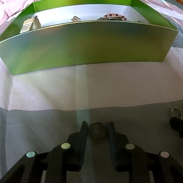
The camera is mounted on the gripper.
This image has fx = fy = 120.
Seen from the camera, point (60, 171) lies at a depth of 5.3 cm.
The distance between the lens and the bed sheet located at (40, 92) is 14.9 cm.
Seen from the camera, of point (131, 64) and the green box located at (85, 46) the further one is point (131, 64).
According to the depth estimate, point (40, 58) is 14.8 cm from the camera.
